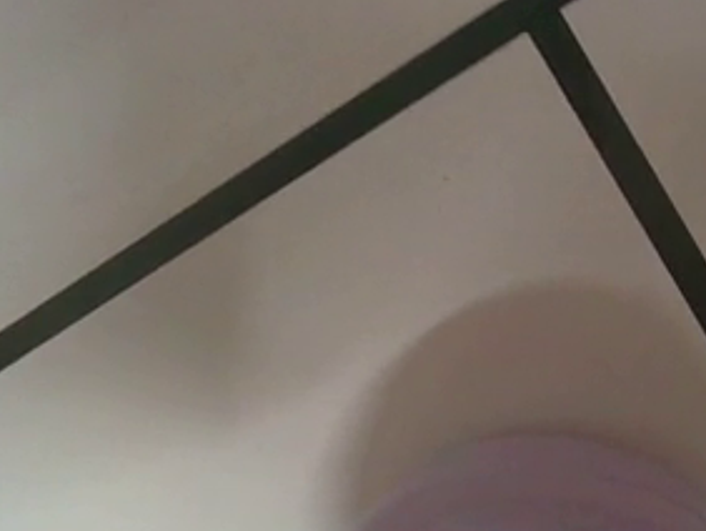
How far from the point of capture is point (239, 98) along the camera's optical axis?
0.110 meters

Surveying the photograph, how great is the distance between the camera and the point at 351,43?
105 mm

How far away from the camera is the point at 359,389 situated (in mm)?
114

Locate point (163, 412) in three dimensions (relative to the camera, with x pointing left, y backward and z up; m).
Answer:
(0.022, -0.122, -0.017)

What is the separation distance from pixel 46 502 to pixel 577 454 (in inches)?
2.72

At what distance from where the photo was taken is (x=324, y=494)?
118 mm

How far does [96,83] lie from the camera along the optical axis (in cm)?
11.5

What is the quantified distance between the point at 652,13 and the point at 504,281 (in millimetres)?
32

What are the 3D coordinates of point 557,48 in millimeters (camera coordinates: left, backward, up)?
(-21, -98, 22)

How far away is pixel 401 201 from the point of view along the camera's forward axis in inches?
4.21

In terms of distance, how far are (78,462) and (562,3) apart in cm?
8.0

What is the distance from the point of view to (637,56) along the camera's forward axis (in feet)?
0.314

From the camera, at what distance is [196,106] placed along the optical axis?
112mm

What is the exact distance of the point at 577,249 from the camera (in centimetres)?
10.2

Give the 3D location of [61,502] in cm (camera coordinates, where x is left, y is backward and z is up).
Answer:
(3.6, -13.0, -3.0)

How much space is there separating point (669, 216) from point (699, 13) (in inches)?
0.80

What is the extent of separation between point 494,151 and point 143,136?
0.040 metres

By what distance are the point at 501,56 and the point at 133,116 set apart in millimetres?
42
